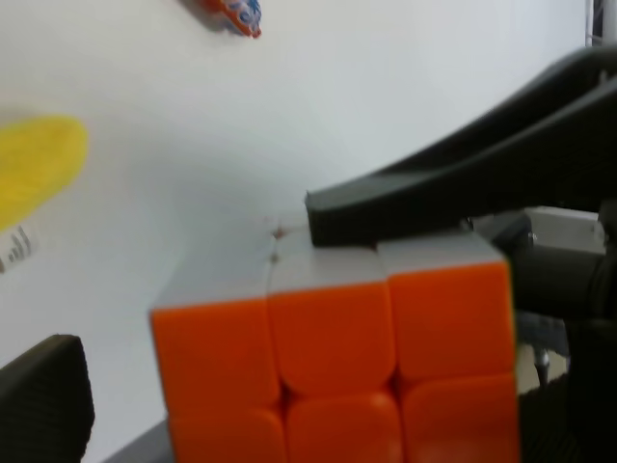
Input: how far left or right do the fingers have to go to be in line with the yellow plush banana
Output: 123 mm to the left
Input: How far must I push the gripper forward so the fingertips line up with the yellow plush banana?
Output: 164 mm
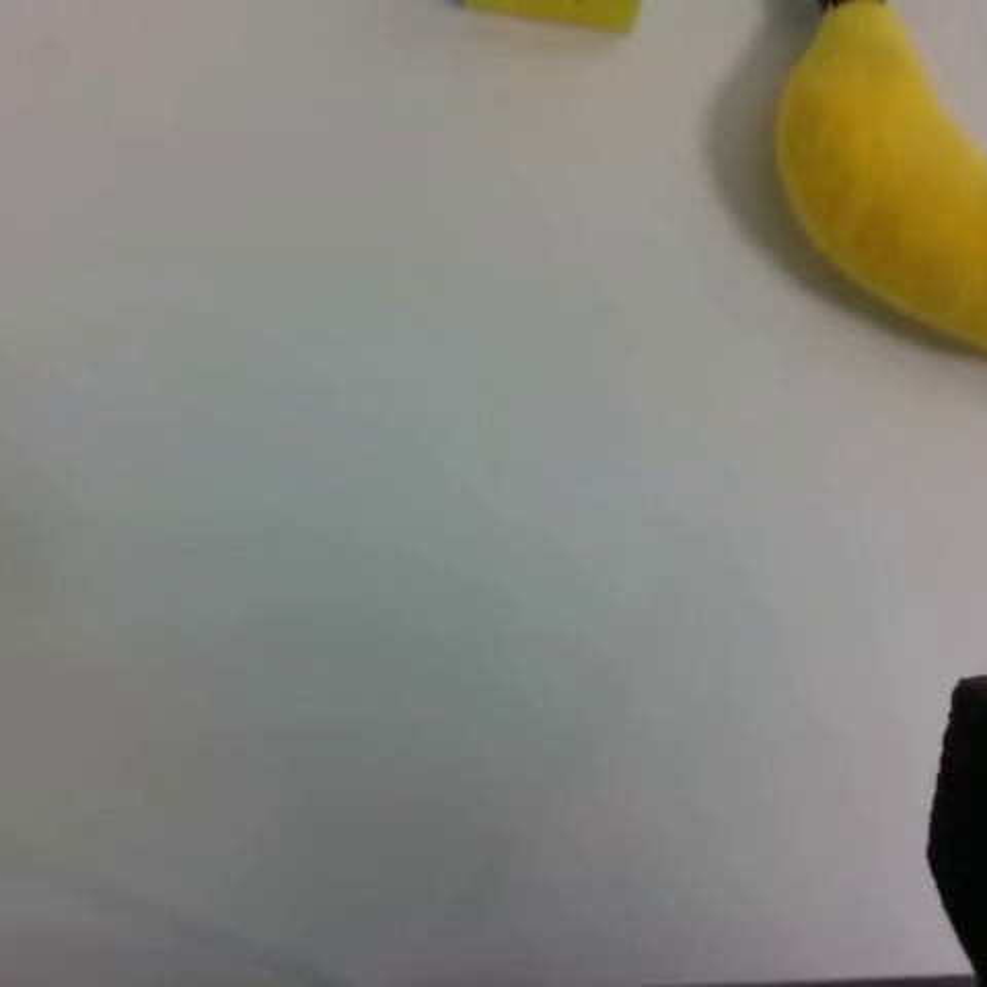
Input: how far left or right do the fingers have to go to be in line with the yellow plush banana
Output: 145 mm to the right
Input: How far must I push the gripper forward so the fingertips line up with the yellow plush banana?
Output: 246 mm
